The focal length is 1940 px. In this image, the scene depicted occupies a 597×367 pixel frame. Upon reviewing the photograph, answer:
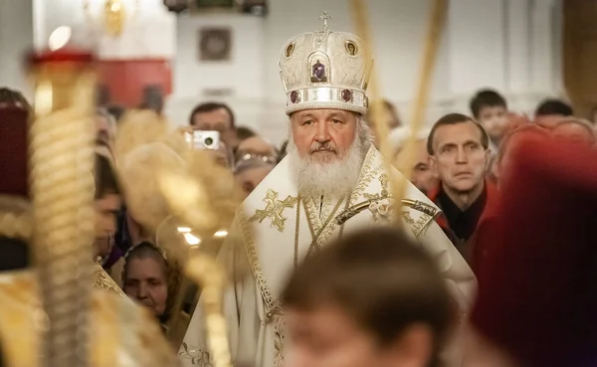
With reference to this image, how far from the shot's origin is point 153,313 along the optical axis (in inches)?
246

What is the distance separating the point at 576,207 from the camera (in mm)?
2337

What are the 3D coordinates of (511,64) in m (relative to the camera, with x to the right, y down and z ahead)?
(1.03, -0.58, 9.34)

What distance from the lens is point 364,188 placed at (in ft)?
19.4

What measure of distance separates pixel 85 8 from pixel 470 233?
168cm

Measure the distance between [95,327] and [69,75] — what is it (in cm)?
79

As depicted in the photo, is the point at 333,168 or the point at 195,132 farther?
the point at 195,132

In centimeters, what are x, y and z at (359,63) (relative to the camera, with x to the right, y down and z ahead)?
(20, -39, 619)

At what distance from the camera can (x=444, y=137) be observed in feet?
22.6

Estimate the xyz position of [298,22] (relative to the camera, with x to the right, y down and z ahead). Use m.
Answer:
(0.00, -0.74, 8.85)

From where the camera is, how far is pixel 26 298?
9.78ft

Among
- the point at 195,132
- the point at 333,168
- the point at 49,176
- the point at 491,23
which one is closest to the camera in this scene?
the point at 49,176

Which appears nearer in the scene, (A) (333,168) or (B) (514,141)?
(B) (514,141)

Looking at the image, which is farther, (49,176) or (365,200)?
(365,200)

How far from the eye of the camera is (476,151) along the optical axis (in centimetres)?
679

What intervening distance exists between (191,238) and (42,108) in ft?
10.7

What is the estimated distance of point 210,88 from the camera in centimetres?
967

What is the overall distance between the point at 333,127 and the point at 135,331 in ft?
9.22

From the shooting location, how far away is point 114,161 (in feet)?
22.8

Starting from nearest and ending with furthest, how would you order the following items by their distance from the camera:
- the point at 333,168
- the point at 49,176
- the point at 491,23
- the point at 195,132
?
1. the point at 49,176
2. the point at 333,168
3. the point at 195,132
4. the point at 491,23

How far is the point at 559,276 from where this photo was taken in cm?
239

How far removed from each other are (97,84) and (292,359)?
41 cm

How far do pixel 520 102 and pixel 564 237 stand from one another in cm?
668
